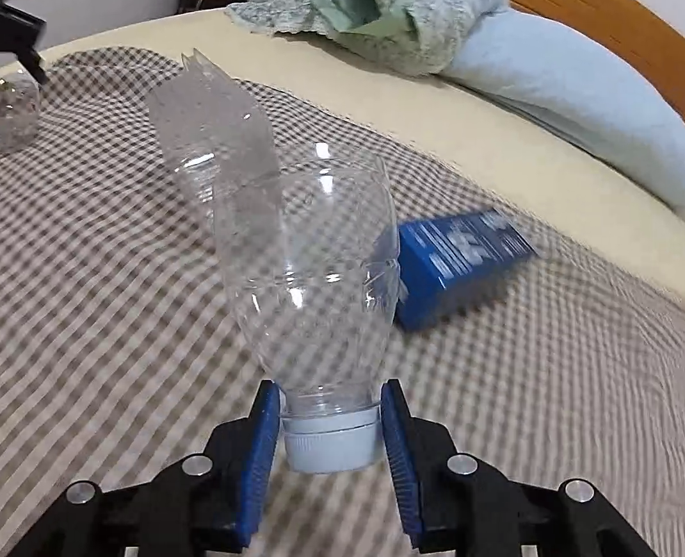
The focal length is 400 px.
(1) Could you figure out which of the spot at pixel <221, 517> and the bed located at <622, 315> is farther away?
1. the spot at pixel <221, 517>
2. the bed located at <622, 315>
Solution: 2
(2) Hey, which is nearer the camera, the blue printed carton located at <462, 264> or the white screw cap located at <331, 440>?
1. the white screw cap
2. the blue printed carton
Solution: 1
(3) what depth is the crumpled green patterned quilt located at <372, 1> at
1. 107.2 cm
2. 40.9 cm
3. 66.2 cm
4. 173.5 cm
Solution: 3
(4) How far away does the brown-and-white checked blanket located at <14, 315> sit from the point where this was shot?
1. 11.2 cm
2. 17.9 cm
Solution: 2
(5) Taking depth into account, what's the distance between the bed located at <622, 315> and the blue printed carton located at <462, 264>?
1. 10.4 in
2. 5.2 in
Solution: 1
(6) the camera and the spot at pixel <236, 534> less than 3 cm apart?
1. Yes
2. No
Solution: 2
